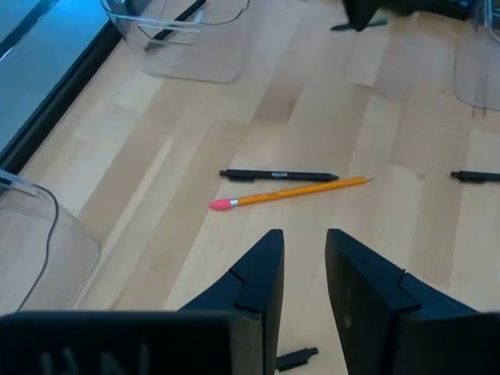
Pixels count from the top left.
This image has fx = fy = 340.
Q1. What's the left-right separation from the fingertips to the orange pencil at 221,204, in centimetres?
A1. Should be 7.3 centimetres to the left.

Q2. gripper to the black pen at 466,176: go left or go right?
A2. It's right for the black pen at 466,176.

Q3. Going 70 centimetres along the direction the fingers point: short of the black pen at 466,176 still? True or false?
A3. false

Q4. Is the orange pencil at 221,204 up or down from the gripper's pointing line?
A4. It's down in the gripper's frame.

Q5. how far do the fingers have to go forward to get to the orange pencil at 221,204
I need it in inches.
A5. 10.7 inches ahead.

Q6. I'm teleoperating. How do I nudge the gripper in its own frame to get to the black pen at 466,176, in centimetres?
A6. You'd move 22.8 centimetres to the right, 7.0 centimetres down and 30.2 centimetres forward.

